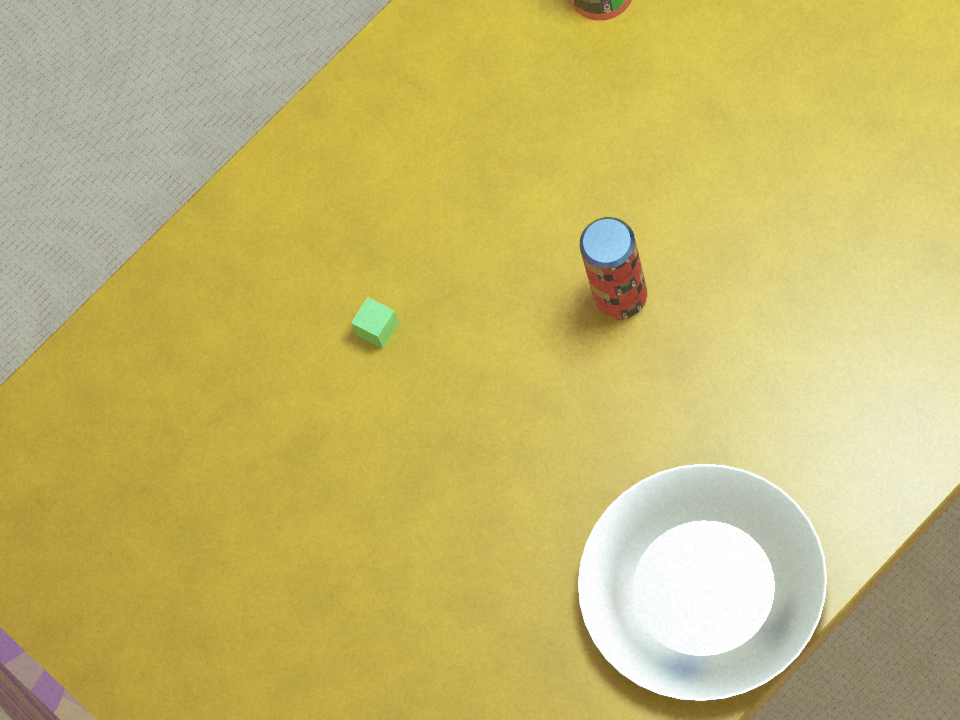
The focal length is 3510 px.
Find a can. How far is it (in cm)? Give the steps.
Location: (613, 267)
Edges: (587, 274), (640, 261)
Apparent size = √((640 − 587)² + (274 − 261)²) = 55 px
Physical size ≈ 5.2 cm
Distance from the camera = focal length × physical size ÷ apparent size = 3510 × 5.2 ÷ 55 = 331.9 cm
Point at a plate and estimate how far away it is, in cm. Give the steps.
Location: (702, 582)
Edges: (582, 614), (821, 549)
Apparent size = √((821 − 582)² + (614 − 549)²) = 248 px
Physical size ≈ 23.3 cm
Distance from the camera = focal length × physical size ÷ apparent size = 3510 × 23.3 ÷ 248 = 329.8 cm
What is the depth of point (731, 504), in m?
3.33
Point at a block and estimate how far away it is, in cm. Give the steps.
Location: (375, 322)
Edges: (358, 312), (392, 333)
Apparent size = √((392 − 358)² + (333 − 312)²) = 40 px
Physical size ≈ 3.9 cm
Distance from the camera = focal length × physical size ÷ apparent size = 3510 × 3.9 ÷ 40 = 342.2 cm
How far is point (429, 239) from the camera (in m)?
3.49
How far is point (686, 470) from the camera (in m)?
3.34
